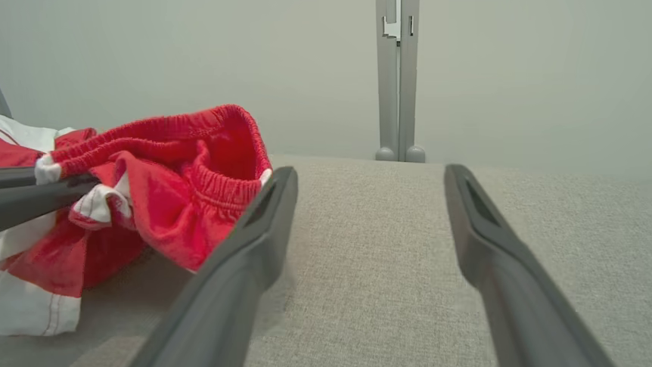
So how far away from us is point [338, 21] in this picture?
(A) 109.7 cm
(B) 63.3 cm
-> B
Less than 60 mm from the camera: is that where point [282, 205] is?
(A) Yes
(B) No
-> B
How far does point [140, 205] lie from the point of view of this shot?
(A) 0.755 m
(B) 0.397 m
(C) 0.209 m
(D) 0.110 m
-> C
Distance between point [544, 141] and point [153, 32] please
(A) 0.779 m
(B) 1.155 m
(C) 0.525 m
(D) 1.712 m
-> A
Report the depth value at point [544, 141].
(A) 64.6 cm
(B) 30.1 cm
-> A
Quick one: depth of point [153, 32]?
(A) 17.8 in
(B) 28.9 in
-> B
